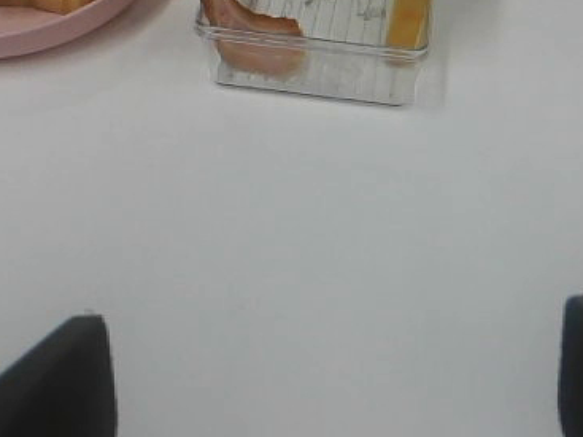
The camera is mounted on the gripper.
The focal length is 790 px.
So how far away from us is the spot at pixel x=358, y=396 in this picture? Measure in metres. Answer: 0.362 metres.
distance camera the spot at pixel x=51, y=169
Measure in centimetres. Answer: 43.5 centimetres.
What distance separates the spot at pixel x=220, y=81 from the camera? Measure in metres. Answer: 0.467 metres.
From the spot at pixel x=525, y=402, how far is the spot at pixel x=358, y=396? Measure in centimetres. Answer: 7.4 centimetres.
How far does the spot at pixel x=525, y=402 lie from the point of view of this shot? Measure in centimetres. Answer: 35.9 centimetres.
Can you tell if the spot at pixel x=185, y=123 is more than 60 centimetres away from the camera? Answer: No.
